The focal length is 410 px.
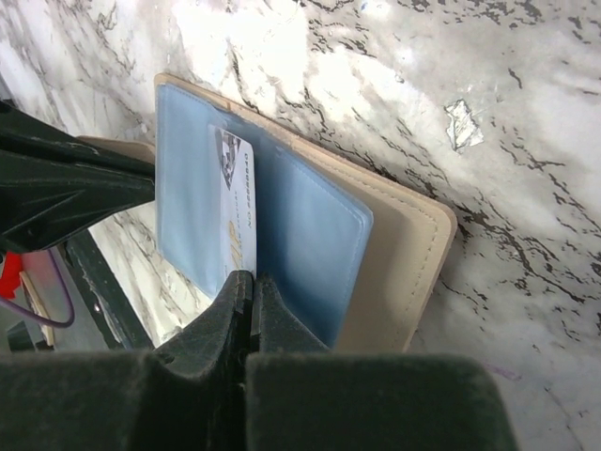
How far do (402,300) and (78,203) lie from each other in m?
0.169

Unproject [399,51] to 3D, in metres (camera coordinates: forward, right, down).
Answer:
(0.108, 0.026, -0.045)

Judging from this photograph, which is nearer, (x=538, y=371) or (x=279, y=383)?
(x=279, y=383)

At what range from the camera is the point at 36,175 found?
17.6 centimetres

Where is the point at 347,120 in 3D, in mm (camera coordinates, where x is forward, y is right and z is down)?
(125, 14, -32)

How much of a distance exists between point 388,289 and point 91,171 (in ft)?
0.504

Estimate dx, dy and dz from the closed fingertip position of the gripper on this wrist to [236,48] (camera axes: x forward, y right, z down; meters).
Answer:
(0.004, -0.008, -0.087)

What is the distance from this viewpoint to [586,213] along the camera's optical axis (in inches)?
3.51

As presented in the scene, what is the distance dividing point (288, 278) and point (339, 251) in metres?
0.028

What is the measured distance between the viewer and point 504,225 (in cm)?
10.1

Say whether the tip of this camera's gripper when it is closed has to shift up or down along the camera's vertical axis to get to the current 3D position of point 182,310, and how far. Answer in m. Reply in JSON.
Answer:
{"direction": "down", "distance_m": 0.035}

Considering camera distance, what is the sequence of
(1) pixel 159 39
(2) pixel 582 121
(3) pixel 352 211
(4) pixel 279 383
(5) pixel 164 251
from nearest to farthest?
(4) pixel 279 383, (2) pixel 582 121, (3) pixel 352 211, (1) pixel 159 39, (5) pixel 164 251

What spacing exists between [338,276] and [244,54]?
0.291ft

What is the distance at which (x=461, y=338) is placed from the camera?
0.118m

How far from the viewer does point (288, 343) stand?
8.2cm

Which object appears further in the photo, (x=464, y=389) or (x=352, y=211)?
(x=352, y=211)

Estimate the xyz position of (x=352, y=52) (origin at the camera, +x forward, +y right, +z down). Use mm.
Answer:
(118, 15, -50)

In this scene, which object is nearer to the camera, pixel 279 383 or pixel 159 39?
pixel 279 383

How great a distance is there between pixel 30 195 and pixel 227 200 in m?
0.105

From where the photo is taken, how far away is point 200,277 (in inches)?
7.72

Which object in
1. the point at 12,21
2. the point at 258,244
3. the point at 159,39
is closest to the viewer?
the point at 258,244

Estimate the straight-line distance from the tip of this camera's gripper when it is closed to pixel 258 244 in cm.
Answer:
1.4

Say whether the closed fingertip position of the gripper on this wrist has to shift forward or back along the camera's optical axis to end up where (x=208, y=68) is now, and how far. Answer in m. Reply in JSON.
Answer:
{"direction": "forward", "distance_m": 0.020}

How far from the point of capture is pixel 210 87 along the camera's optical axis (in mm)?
171

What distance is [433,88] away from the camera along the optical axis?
0.105 metres

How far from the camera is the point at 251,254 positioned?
15.1 cm
